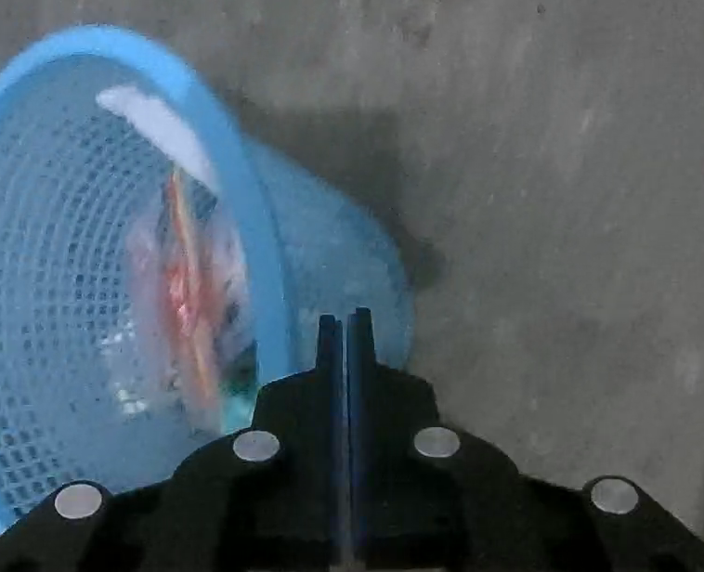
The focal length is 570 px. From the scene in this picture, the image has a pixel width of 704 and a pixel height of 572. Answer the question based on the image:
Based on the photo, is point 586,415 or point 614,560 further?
point 586,415

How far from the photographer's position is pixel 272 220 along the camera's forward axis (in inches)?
6.00

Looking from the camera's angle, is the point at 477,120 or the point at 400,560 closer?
the point at 400,560

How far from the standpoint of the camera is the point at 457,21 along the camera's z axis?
0.342 m

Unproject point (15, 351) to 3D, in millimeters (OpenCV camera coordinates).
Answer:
(-191, 44, 286)

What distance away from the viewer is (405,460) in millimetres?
81

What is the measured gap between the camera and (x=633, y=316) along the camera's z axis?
307 mm

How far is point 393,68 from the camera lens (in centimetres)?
36.3

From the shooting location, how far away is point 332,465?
0.272 feet

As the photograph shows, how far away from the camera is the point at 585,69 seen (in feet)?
1.015

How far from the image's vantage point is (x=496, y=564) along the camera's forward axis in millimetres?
59

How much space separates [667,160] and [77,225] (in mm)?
344

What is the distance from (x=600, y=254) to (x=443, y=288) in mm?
99

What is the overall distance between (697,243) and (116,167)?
332 mm

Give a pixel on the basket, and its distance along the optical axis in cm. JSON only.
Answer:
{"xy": [20, 231], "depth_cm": 27.8}

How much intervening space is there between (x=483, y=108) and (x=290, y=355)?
0.250 metres

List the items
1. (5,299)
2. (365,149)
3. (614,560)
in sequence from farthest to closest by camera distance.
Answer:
(365,149)
(5,299)
(614,560)

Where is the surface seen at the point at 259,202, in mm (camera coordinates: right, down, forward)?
(-25, -22, 153)
